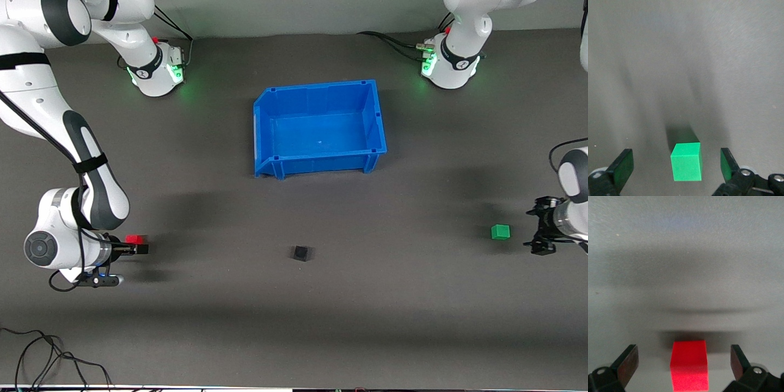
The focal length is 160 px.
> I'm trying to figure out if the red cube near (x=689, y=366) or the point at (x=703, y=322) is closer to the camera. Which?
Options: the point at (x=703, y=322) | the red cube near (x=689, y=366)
the red cube near (x=689, y=366)
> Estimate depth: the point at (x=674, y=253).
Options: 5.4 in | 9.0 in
5.4 in
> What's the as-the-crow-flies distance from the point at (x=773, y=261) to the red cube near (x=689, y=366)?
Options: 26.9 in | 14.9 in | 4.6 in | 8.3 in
4.6 in
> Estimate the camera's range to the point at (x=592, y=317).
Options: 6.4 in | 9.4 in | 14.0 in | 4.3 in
6.4 in
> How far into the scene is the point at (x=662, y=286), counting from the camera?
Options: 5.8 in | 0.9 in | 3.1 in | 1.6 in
5.8 in
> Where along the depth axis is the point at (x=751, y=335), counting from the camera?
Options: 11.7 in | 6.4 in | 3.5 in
6.4 in
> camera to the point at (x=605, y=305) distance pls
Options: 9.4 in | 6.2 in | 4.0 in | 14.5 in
6.2 in
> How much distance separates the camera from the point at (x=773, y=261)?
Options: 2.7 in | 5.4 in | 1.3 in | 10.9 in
5.4 in
